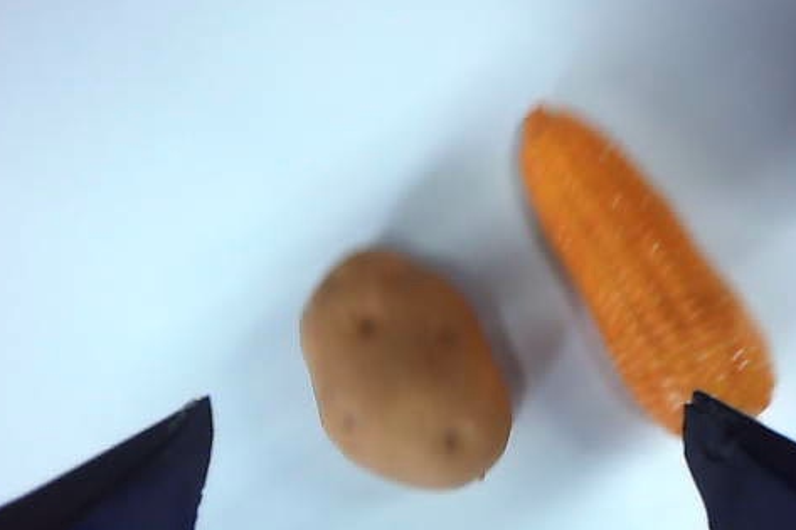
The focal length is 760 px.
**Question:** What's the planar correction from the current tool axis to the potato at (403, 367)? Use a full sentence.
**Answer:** The sideways and vertical offset from the gripper's axis to the potato at (403, 367) is 1.5 cm left and 4.5 cm down.

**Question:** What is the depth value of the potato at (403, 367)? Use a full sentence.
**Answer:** The camera is separated from the potato at (403, 367) by 24.7 cm.

